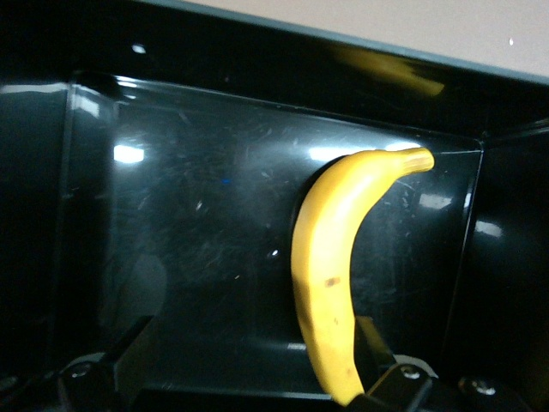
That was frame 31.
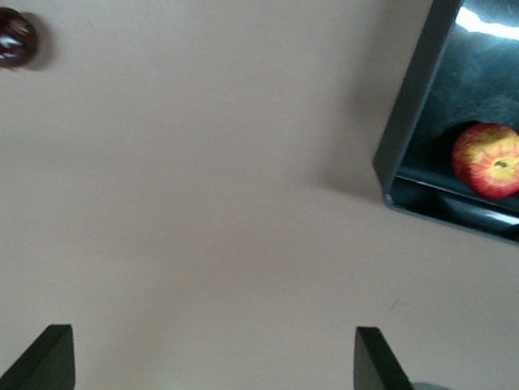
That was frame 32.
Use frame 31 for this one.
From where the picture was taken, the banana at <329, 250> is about 20.5 cm away.
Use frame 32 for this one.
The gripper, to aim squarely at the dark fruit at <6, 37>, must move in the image up.
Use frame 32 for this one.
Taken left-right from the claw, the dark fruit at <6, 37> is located 22.3 cm left.
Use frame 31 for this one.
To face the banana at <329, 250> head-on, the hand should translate 4.3 cm right and 3.4 cm up.
